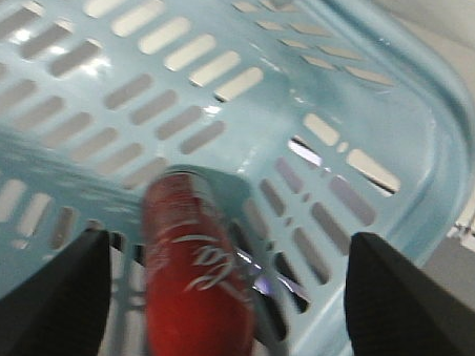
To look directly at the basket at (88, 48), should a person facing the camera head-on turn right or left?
right
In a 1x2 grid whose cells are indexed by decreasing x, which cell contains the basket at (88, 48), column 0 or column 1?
column 1
